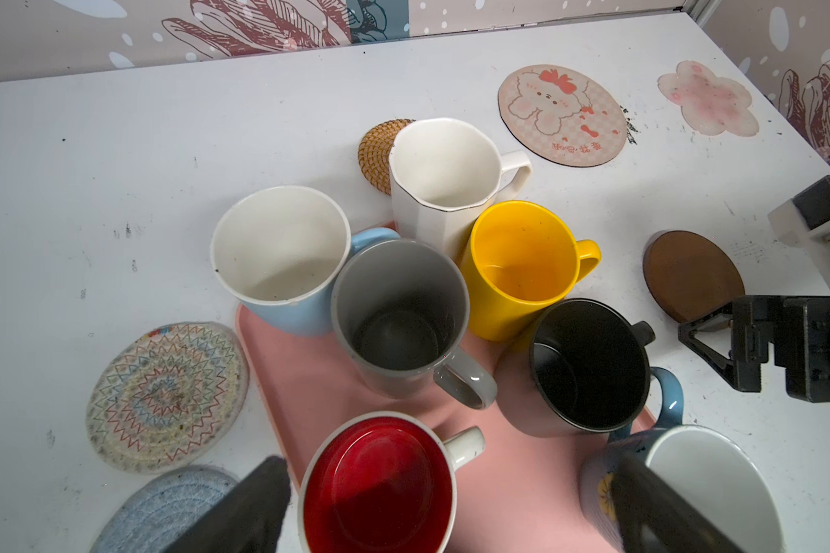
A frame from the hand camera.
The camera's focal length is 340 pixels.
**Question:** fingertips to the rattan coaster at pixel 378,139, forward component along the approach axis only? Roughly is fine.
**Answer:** It's 35 centimeters.

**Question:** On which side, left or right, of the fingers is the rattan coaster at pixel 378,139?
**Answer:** For the rattan coaster at pixel 378,139, it's left.

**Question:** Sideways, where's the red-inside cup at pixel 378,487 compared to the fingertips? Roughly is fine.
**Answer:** Something like 5 centimeters left.

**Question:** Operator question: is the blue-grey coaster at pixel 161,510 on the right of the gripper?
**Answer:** Nope

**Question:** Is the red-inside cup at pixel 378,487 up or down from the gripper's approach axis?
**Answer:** In the gripper's frame, pointing straight at the red-inside cup at pixel 378,487 requires the gripper to move down.

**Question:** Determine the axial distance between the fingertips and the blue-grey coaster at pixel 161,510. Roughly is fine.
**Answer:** The blue-grey coaster at pixel 161,510 is 8 centimeters ahead.

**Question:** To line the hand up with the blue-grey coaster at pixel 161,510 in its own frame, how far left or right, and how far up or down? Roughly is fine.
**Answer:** The gripper should go 20 centimeters left and 15 centimeters down.

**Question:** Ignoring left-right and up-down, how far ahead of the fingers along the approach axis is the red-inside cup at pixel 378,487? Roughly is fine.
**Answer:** Something like 10 centimeters.

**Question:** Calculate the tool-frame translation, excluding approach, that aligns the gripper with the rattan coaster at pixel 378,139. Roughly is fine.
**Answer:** Aligning the claw with the rattan coaster at pixel 378,139 in the gripper frame takes 8 centimeters left and 5 centimeters up.

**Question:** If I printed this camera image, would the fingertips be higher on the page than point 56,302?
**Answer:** Nope.

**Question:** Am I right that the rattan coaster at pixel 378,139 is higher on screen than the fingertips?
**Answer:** Yep.

